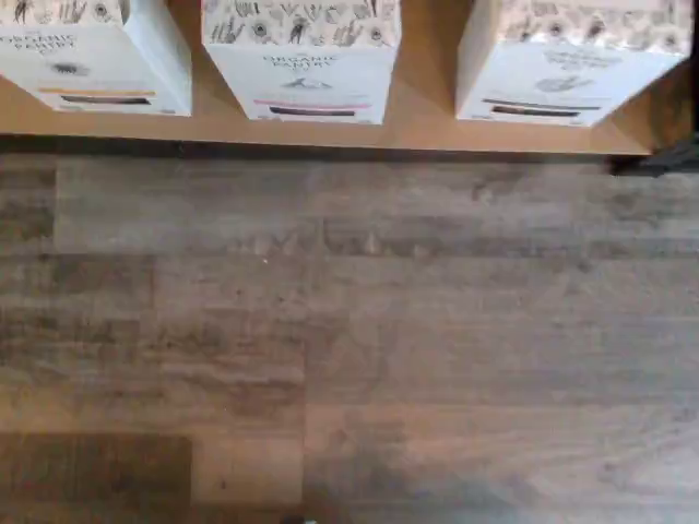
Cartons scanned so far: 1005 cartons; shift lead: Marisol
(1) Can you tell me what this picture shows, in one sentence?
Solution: Three white Organic Pantry cartons stand in a row on a light brown shelf above a greyish-brown wood-look floor.
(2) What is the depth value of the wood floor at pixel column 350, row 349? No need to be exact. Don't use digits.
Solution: sixty-five centimetres
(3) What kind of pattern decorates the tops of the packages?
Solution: Dark plant-like line drawings
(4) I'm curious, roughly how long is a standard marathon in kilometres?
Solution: About 42 kilometres
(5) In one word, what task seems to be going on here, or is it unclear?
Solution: Unclear
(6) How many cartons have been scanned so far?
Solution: 1005 cartons
